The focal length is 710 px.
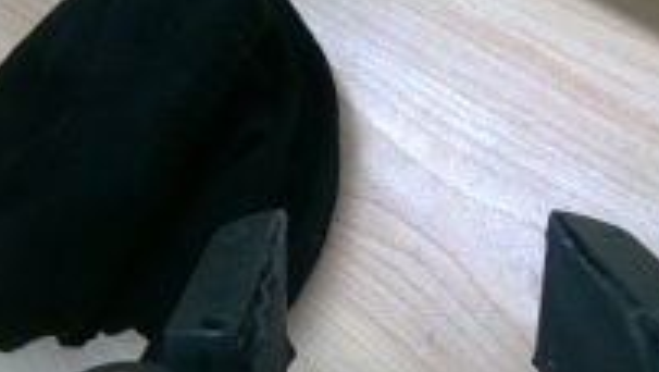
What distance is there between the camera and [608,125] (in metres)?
0.157

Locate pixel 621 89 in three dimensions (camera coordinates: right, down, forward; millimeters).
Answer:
(66, -22, 158)

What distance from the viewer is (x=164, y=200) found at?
0.156 m

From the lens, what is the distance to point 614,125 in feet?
0.513

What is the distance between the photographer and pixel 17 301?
14.6 centimetres

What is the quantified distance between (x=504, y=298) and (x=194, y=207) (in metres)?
0.071

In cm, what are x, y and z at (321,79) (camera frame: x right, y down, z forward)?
(-0.2, -2.5, 17.3)

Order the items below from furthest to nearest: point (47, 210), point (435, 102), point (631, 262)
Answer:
point (435, 102)
point (47, 210)
point (631, 262)

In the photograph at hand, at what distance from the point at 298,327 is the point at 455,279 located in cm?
3.8

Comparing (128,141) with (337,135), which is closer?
(128,141)

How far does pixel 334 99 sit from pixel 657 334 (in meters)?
0.118

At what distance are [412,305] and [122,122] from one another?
74mm

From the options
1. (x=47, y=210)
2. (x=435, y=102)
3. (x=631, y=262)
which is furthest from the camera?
(x=435, y=102)

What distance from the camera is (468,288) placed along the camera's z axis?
0.155 meters

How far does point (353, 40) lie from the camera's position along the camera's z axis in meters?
0.182

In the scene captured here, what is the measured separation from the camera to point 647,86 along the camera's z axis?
0.515ft

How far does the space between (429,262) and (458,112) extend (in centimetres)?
3.7

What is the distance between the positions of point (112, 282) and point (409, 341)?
67 millimetres

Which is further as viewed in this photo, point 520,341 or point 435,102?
point 435,102

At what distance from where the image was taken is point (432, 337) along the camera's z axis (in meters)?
0.154

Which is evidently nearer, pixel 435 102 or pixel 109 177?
pixel 109 177

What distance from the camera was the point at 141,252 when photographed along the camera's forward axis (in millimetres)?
159

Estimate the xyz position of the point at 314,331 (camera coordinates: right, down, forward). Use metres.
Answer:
(-0.003, 0.033, 0.162)
